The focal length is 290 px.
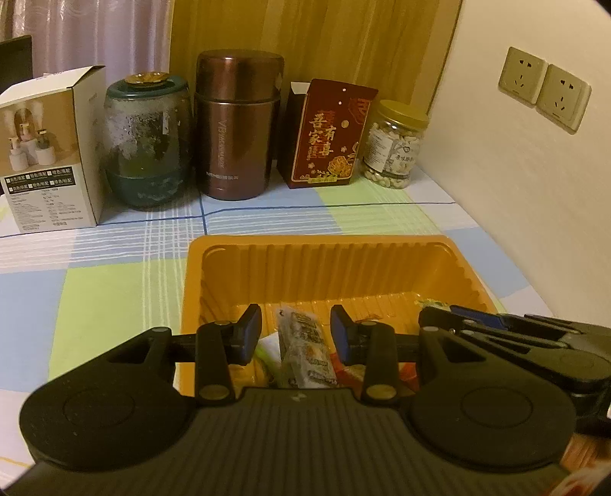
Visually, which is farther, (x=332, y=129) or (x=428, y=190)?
(x=428, y=190)

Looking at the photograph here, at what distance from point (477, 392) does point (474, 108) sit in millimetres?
542

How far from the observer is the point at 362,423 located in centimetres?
5.0

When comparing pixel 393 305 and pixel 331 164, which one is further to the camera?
pixel 331 164

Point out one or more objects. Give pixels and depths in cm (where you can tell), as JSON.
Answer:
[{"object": "orange plastic tray", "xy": [325, 263], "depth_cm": 25.9}, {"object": "grey printed snack packet", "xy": [307, 350]}, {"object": "teal glass jar", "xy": [149, 140]}, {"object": "white carton", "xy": [50, 152]}, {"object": "brown thermos", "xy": [237, 126], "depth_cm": 31.8}]

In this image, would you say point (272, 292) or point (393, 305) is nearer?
point (272, 292)

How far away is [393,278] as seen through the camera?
0.289m

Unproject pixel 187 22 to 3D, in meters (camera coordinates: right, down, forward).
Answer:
(-0.147, -0.290, 0.274)

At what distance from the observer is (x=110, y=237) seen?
0.287m

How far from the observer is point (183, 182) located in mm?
347

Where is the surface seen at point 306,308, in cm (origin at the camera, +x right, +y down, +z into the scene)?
(0.8, 6.5, 27.0)

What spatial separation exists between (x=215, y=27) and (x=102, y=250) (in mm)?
320

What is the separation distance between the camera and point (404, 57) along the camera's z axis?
0.413 m

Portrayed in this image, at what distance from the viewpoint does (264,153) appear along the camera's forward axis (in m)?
0.366

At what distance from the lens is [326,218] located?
15.14 inches

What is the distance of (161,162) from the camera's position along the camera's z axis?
0.297 meters

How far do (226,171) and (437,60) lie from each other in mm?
464

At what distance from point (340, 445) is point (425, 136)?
0.632m
